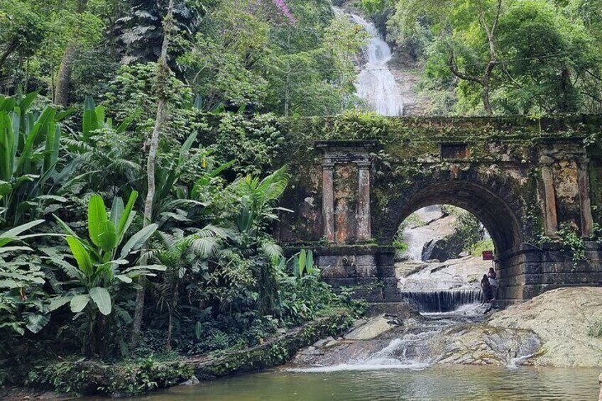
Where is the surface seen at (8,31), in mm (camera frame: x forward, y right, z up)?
(10891, -5796, 3352)

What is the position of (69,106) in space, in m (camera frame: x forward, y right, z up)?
(16.22, -6.83, 2.77)

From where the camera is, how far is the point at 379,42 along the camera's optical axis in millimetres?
44844

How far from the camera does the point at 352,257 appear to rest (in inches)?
552

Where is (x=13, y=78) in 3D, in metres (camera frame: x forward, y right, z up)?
(16.88, -8.85, 3.75)

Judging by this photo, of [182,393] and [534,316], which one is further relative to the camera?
[534,316]

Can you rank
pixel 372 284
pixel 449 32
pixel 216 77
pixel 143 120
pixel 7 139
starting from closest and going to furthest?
pixel 7 139
pixel 143 120
pixel 372 284
pixel 216 77
pixel 449 32

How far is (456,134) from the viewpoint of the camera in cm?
1485

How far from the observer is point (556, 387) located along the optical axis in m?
6.81

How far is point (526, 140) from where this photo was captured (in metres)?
14.7

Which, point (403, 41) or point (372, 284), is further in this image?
point (403, 41)

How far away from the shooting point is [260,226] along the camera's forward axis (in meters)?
11.5

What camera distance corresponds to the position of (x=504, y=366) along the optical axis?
30.0 feet

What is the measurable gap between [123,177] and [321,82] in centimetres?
1385

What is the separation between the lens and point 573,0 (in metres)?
17.9

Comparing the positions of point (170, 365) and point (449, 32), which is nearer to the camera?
point (170, 365)

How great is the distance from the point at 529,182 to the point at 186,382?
1069cm

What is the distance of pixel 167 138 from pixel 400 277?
15.7 m

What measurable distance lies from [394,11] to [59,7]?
32223mm

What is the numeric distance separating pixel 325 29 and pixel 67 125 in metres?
13.5

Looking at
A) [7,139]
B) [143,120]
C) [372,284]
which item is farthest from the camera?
[372,284]

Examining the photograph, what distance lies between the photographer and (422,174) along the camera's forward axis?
48.2ft

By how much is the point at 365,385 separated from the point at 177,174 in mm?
5005
